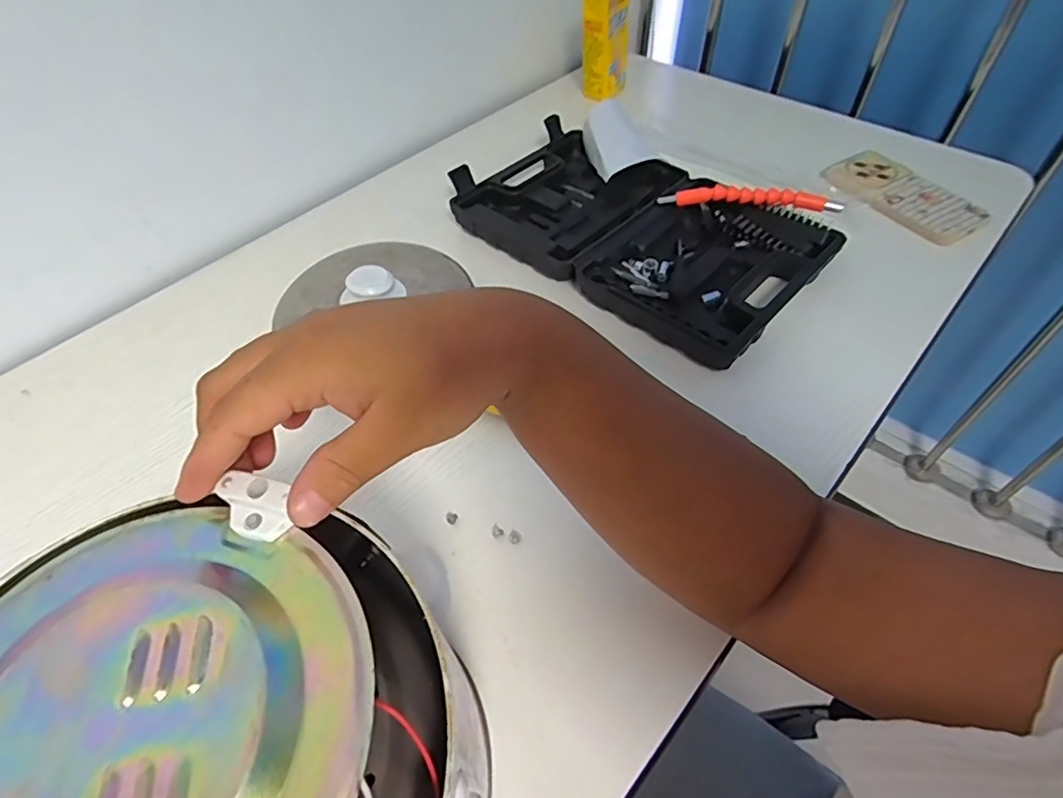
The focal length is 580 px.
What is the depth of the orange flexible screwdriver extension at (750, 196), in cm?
55.8
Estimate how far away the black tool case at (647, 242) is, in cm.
57.7
